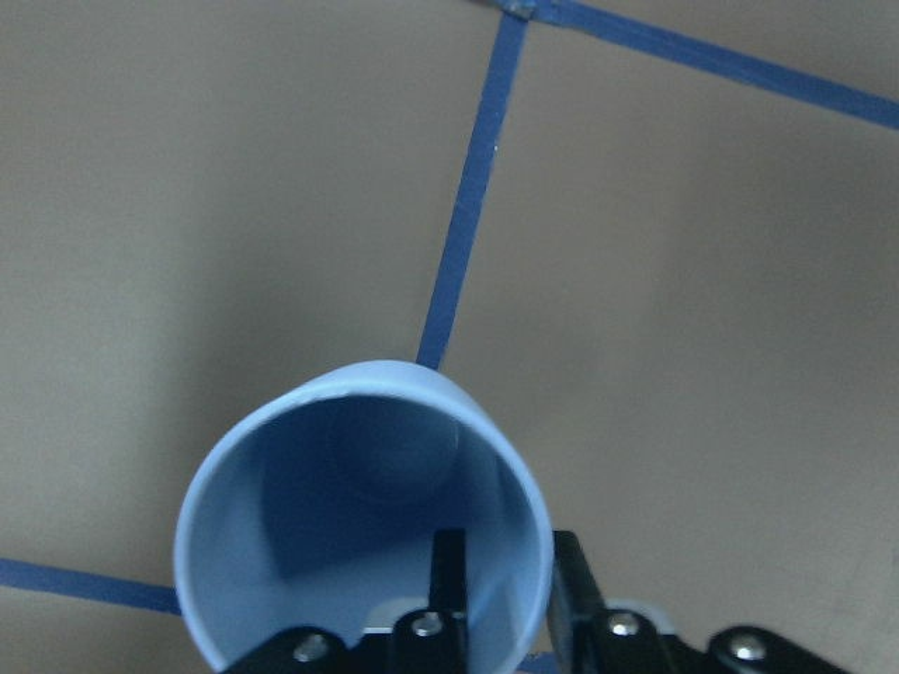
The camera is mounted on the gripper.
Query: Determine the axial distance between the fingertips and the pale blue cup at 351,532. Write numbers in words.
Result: six centimetres
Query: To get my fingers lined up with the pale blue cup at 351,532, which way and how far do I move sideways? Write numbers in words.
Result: five centimetres to the left
